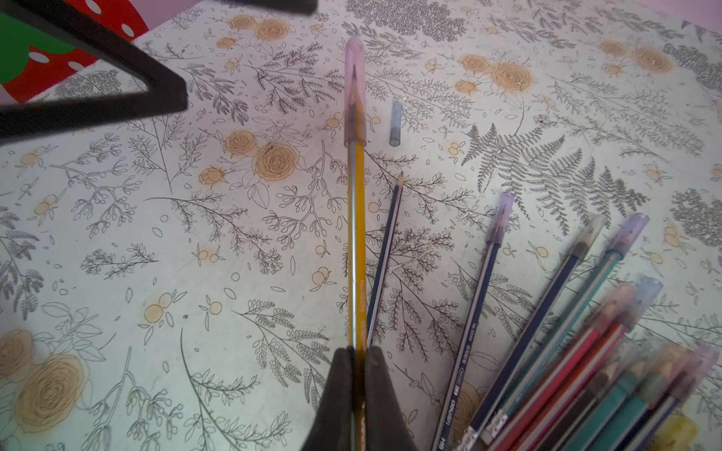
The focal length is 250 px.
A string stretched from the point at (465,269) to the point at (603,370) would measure 0.098 meters.
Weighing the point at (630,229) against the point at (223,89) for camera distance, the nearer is the point at (630,229).
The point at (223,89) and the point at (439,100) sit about 0.224 meters from each other.
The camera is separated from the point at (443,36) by 0.304 meters.
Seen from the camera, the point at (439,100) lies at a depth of 0.261 meters.
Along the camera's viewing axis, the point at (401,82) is 0.271 meters out.
